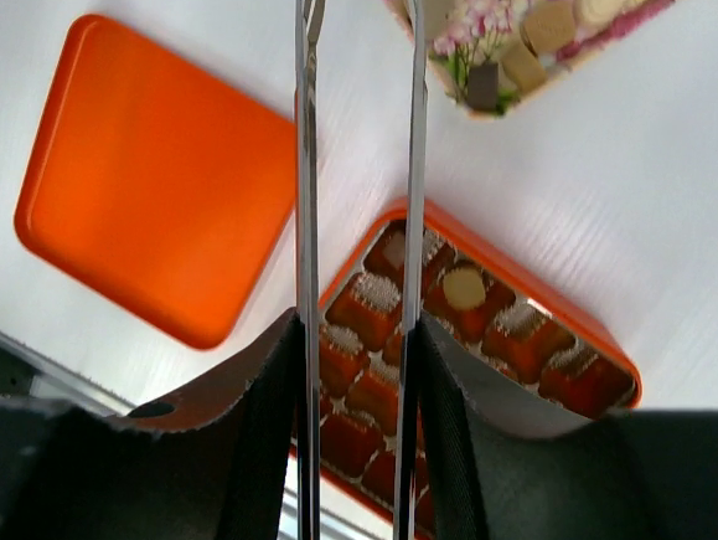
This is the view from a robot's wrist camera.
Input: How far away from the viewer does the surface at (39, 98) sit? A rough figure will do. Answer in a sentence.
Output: Measured from the camera, the surface at (39, 98) is 342 mm away.
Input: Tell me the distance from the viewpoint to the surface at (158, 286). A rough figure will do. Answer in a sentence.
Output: The surface at (158, 286) has a depth from the camera of 371 mm.
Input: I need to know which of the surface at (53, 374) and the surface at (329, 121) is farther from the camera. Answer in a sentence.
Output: Checking the surface at (53, 374) against the surface at (329, 121), the farther from the camera turns out to be the surface at (53, 374).
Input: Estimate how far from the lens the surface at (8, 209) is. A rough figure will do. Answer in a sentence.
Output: Measured from the camera, the surface at (8, 209) is 374 mm away.
